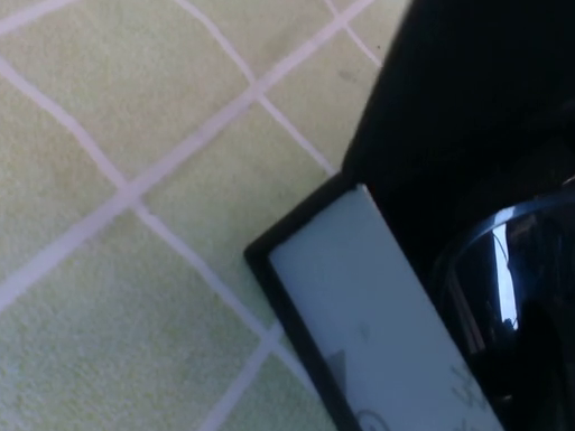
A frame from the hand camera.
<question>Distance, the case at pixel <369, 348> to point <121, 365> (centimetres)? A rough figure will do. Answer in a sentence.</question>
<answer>The case at pixel <369, 348> and point <121, 365> are 4 cm apart.</answer>
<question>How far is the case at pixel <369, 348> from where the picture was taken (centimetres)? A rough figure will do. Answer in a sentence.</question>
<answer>The case at pixel <369, 348> is at a depth of 13 cm.</answer>
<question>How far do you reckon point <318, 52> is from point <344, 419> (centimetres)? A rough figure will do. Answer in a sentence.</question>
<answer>Between point <318, 52> and point <344, 419>, the distance is 10 cm.</answer>
